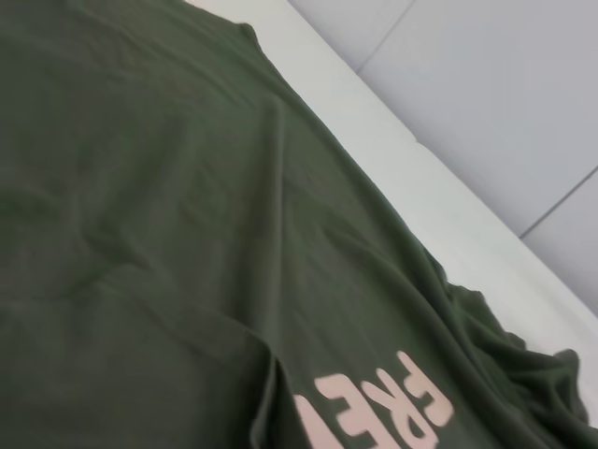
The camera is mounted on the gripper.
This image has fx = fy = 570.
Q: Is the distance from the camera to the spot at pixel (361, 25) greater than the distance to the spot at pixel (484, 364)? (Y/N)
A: Y.
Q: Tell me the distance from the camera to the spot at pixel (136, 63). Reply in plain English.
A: Maybe 446 millimeters.
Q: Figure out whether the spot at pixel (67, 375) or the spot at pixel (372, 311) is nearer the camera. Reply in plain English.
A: Going with the spot at pixel (67, 375).
